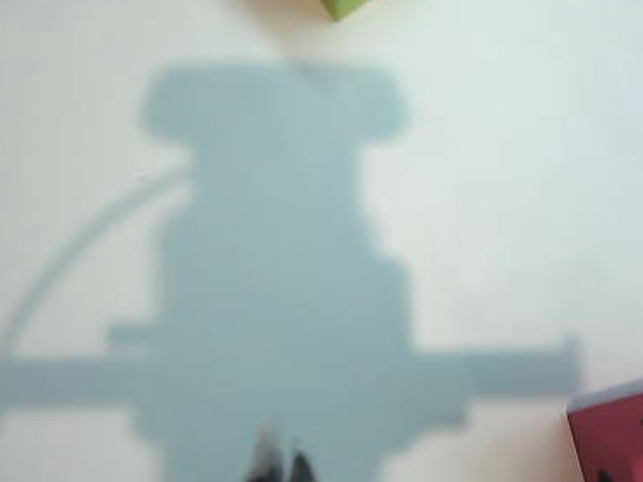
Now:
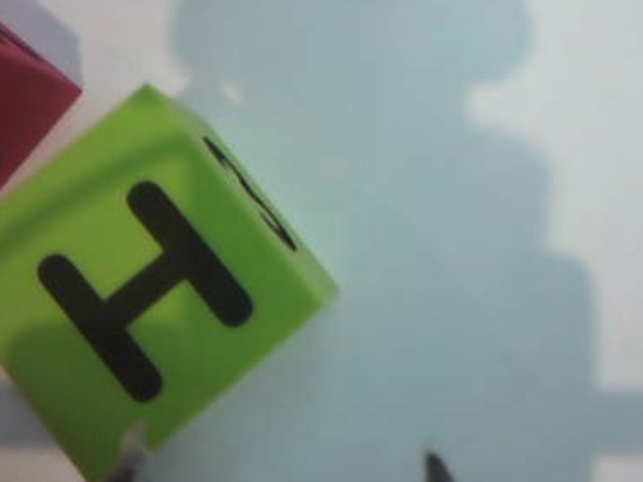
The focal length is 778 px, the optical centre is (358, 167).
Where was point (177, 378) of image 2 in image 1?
out of view
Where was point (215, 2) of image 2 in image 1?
out of view
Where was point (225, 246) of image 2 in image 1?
out of view
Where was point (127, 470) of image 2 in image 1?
on the gripper
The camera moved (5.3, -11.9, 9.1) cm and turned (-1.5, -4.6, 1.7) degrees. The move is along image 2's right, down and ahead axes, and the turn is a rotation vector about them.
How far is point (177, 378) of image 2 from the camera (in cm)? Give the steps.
Match in image 1: out of view, so can't triangulate
Estimated depth ≈ 13.6 cm
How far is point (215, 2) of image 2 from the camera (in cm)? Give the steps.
Match in image 1: out of view, so can't triangulate
Estimated depth ≈ 19.2 cm
